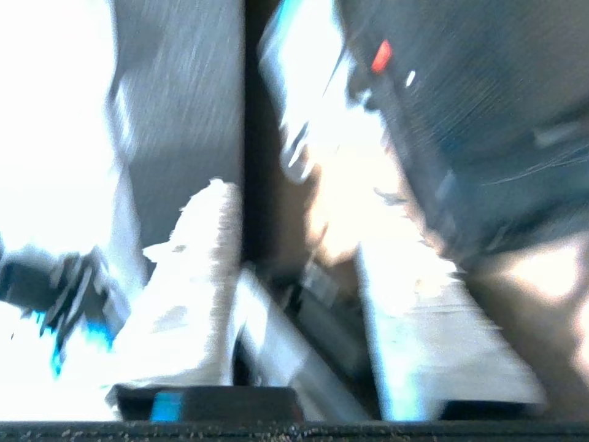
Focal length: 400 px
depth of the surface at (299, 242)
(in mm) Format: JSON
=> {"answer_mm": 837}
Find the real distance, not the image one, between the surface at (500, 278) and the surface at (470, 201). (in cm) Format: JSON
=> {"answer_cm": 24.1}
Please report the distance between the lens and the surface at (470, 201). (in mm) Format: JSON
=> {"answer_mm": 293}
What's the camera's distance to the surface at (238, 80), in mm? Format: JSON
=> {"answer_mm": 665}
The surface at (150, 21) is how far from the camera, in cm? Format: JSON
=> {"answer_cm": 54.0}
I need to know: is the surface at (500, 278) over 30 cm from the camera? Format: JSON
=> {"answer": true}
